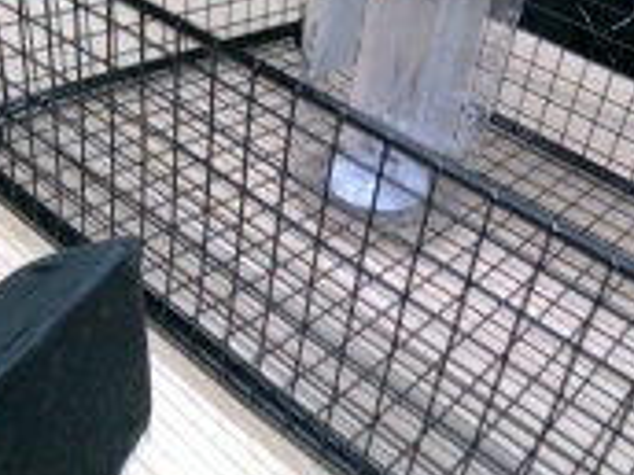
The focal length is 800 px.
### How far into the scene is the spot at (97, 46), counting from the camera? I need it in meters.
The camera is 0.407 m from the spot at (97, 46).

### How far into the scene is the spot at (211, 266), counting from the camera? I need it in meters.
The camera is 0.285 m from the spot at (211, 266).

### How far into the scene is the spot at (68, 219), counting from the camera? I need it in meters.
The camera is 0.297 m from the spot at (68, 219).

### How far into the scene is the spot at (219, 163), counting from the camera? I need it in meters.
The camera is 0.334 m from the spot at (219, 163).

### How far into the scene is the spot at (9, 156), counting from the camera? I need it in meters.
The camera is 0.323 m from the spot at (9, 156).

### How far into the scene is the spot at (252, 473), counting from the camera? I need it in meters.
The camera is 0.222 m from the spot at (252, 473).

